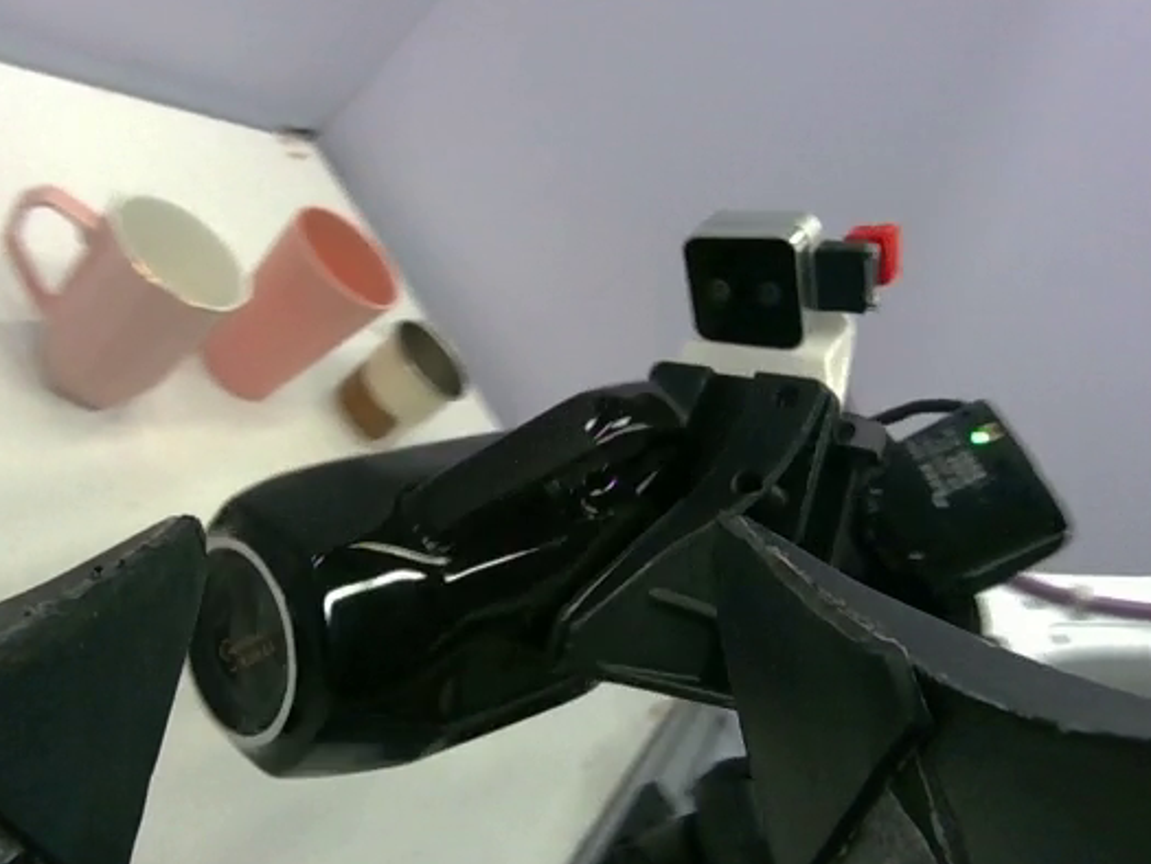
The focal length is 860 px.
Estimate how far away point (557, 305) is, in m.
0.899
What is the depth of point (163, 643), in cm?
13.5
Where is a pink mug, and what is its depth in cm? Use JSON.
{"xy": [323, 283], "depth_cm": 53.4}
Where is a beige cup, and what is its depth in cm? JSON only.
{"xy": [154, 283], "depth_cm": 43.1}
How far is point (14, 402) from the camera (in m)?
0.462
